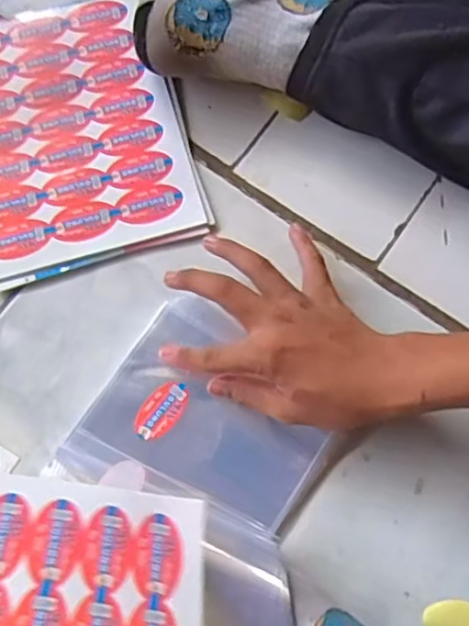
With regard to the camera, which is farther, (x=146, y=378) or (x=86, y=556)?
(x=146, y=378)

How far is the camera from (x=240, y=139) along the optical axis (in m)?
0.51

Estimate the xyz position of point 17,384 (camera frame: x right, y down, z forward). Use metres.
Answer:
(-0.160, 0.053, 0.459)

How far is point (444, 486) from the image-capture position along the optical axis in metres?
0.45

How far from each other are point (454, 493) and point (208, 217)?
266 millimetres

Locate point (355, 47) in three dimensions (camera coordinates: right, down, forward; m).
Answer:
(0.085, -0.188, 0.442)

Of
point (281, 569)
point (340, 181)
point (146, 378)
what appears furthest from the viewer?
point (340, 181)

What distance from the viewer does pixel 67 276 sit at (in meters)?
0.47

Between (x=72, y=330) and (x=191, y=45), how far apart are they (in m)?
0.23

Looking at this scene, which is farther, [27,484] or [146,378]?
[146,378]

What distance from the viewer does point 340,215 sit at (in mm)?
492

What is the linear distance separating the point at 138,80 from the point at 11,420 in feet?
0.95

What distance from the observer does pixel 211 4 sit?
1.508 feet

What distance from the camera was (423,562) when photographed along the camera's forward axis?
1.436 ft

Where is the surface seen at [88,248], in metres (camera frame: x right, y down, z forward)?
(-0.112, -0.050, 0.476)

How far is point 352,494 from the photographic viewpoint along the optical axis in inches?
17.48

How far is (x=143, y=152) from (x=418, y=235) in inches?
8.88

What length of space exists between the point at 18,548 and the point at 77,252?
218 mm

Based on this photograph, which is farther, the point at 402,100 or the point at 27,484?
the point at 402,100

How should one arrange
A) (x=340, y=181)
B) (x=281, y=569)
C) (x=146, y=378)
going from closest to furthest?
(x=281, y=569)
(x=146, y=378)
(x=340, y=181)

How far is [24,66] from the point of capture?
1.688 feet

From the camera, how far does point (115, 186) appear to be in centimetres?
48.7

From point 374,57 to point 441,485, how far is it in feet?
0.99
